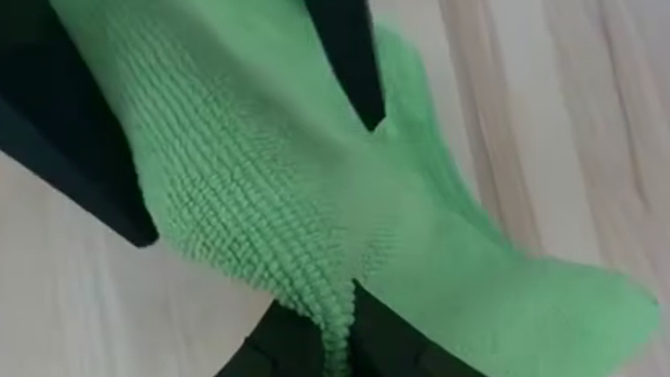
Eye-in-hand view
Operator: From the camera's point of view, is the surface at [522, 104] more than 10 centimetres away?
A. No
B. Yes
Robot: B
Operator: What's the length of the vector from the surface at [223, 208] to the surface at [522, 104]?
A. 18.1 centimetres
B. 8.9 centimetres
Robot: A
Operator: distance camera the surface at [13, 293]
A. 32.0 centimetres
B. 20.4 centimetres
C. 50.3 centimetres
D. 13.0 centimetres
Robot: B
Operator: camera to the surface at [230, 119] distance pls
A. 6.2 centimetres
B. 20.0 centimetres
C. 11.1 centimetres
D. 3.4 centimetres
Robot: C
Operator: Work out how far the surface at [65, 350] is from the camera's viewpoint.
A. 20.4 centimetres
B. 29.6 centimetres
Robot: A
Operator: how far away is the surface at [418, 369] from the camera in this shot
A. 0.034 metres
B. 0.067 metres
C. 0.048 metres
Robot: B
